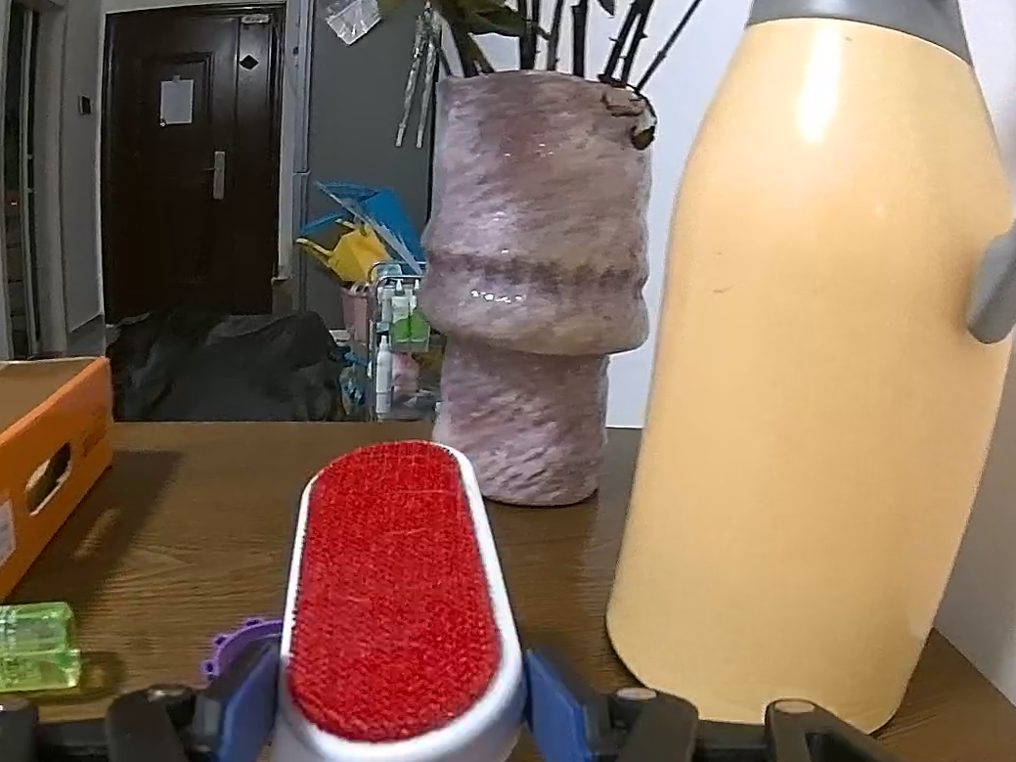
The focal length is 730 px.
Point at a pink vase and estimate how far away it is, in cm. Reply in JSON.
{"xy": [534, 242], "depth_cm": 34.8}
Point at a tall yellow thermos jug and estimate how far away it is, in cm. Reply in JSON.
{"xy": [854, 264], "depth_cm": 17.3}
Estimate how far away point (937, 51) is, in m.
0.150
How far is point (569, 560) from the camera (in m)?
0.365
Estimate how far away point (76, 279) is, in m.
4.053
